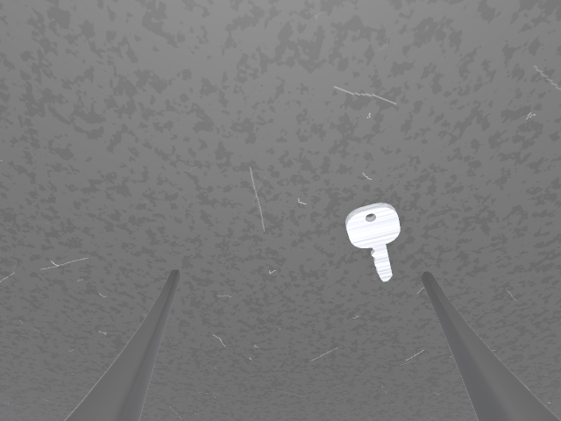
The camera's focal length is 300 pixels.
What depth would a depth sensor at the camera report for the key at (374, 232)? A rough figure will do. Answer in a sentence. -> That's 12cm.
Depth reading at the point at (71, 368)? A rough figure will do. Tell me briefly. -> Maybe 20cm.
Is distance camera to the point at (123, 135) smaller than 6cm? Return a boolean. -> False
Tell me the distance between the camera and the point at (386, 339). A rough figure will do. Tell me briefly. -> 17cm.
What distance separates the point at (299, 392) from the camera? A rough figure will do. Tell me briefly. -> Looks like 21cm.
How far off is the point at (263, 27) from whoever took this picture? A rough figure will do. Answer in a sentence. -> Its depth is about 8cm.
